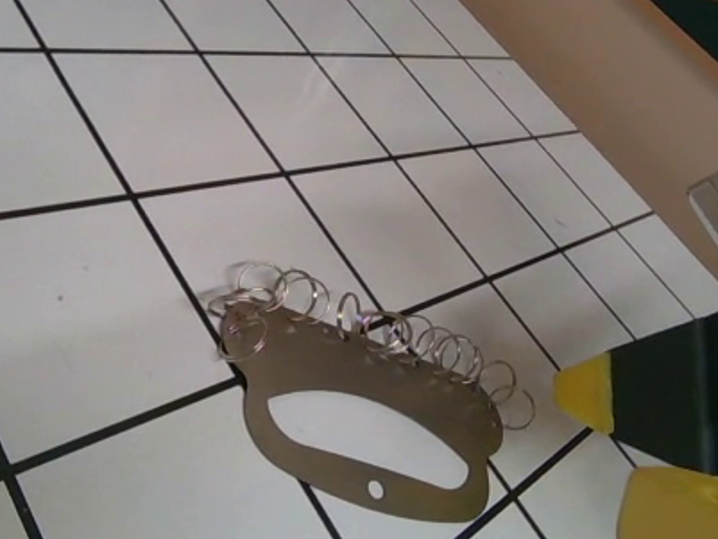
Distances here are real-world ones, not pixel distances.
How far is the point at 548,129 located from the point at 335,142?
0.279 meters

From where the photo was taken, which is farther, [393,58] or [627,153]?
[627,153]

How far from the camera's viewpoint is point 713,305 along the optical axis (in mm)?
603

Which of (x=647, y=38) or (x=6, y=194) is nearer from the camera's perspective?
(x=6, y=194)

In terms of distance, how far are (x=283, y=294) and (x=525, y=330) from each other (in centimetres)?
16.5

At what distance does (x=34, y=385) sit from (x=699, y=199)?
27.3 cm

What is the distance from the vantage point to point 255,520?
10.10 inches

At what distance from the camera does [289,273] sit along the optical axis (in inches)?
13.58

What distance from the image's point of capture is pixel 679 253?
24.87 inches

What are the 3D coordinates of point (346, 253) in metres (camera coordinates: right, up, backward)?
(-0.007, 0.009, -0.379)

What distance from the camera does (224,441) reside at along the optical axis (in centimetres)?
27.0

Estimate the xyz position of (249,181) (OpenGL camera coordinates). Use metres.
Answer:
(-0.058, 0.047, -0.371)

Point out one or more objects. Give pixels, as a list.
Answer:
- keyring (369, 409)

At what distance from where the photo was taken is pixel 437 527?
0.993ft

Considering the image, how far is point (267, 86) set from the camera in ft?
1.431

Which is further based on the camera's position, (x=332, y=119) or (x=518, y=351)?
(x=332, y=119)

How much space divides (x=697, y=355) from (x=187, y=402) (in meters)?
0.196

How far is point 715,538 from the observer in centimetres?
8.1
